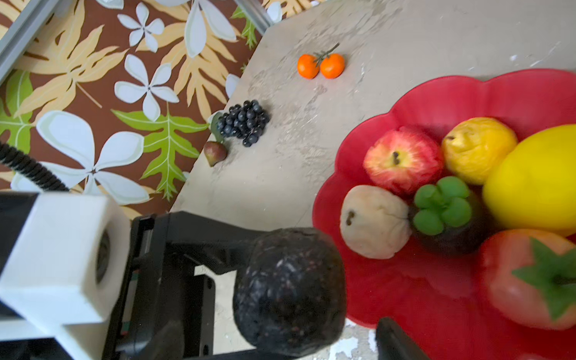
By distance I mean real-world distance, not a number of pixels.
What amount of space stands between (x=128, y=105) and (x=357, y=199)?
24.53 inches

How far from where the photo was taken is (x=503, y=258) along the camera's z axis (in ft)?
0.578

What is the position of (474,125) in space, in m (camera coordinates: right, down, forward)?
(0.163, -0.044, 0.236)

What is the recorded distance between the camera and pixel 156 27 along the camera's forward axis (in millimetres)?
642

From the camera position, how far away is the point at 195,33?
0.710 m

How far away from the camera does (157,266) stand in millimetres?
137

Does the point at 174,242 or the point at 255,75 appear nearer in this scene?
the point at 174,242

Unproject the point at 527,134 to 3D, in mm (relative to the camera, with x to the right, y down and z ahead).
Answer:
(211, -38, 240)

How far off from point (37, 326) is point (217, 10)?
2.760 feet

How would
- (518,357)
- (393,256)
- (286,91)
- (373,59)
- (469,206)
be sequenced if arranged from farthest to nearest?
(286,91) > (373,59) > (393,256) > (469,206) > (518,357)

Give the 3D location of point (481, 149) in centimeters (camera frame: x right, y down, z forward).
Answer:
(16.3, -2.4, 22.7)

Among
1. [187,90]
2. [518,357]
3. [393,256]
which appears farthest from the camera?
[187,90]

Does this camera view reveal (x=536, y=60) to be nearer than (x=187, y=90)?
Yes

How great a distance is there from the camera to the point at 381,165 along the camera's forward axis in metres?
0.257

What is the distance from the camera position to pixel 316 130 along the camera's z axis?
450mm

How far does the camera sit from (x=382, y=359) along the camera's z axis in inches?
3.43

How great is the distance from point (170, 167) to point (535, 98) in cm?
72.5

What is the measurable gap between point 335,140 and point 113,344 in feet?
1.175

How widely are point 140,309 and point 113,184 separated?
0.613 m

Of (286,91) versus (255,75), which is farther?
(255,75)

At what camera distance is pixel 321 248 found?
0.363 ft

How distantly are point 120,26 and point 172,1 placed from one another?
147 mm

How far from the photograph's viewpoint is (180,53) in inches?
27.16
